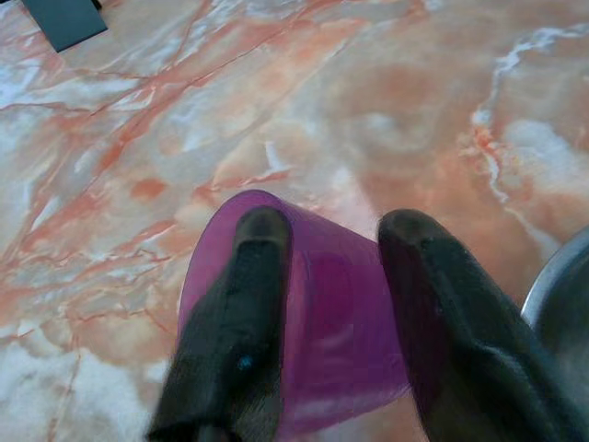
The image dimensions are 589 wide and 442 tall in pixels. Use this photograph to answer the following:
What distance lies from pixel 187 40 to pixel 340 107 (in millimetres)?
202

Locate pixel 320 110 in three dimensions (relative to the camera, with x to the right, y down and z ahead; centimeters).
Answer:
(1.8, -7.9, 26.8)

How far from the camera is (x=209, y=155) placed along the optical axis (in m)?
0.268

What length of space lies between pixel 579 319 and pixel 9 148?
1.397 ft

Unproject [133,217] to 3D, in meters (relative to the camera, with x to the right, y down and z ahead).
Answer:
(-0.110, -0.001, 0.250)

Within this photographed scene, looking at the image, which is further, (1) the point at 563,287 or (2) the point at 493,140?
(2) the point at 493,140

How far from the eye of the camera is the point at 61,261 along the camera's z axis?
0.241 metres

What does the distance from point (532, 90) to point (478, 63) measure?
0.143 ft

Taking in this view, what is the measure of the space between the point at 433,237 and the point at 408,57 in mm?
248

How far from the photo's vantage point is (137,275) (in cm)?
22.3

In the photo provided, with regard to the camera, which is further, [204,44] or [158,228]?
[204,44]

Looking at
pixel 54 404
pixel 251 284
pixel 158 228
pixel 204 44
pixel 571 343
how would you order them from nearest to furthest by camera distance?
pixel 251 284
pixel 571 343
pixel 54 404
pixel 158 228
pixel 204 44

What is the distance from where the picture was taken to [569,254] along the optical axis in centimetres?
15.6

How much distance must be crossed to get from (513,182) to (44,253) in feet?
0.980

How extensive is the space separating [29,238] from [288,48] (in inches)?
9.98

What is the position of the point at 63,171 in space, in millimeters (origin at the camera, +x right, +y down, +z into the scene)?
(-187, -38, 294)

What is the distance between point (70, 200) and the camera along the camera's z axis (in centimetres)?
27.3

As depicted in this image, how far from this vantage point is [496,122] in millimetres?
228

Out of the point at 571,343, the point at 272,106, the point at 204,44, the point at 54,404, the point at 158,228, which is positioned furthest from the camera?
the point at 204,44

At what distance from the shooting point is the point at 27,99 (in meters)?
0.369

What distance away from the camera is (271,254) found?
0.239 ft

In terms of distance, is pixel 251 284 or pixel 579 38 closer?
pixel 251 284

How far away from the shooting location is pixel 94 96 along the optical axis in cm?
34.6
